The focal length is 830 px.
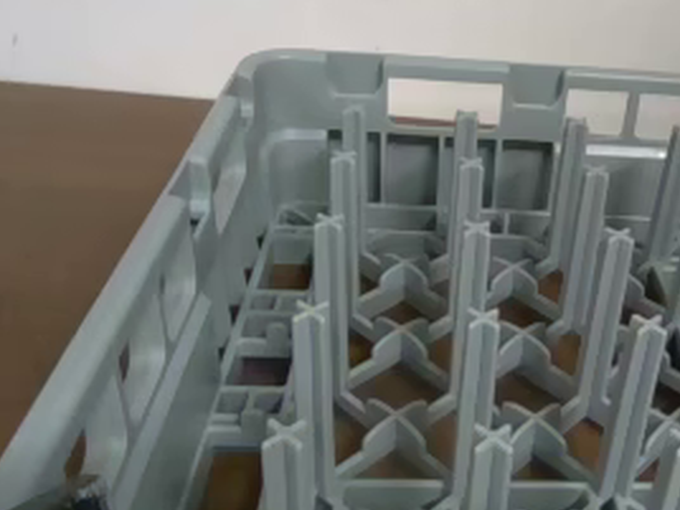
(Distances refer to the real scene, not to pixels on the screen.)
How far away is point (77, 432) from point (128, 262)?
0.209 feet

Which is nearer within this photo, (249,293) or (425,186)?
(249,293)

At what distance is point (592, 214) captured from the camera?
37.9cm

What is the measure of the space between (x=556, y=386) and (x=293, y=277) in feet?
0.495

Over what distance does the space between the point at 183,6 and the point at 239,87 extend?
9.42 inches

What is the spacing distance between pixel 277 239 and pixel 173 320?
151mm

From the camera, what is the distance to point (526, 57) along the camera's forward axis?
0.586m

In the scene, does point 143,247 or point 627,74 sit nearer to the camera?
point 143,247

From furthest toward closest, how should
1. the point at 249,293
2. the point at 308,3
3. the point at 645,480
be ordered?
the point at 308,3, the point at 249,293, the point at 645,480

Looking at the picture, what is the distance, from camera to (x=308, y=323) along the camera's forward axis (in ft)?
0.880

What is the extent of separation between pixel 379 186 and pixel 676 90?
0.174 meters

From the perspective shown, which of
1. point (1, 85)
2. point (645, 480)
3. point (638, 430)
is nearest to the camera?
point (638, 430)

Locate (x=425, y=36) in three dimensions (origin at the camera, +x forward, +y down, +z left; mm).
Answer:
(592, -158, -63)

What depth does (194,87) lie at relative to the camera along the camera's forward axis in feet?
2.119

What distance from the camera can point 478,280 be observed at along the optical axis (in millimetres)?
321

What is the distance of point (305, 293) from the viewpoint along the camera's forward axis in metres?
0.413

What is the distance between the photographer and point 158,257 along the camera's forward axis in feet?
0.909

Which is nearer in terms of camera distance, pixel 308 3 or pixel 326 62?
pixel 326 62

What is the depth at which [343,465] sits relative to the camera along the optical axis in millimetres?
307

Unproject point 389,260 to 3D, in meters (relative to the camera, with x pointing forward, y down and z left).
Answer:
(0.414, 0.002, -0.026)

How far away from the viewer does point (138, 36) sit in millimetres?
634

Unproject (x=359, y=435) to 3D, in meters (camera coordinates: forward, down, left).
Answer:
(0.324, 0.069, -0.009)

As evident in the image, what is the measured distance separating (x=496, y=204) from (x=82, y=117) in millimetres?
310
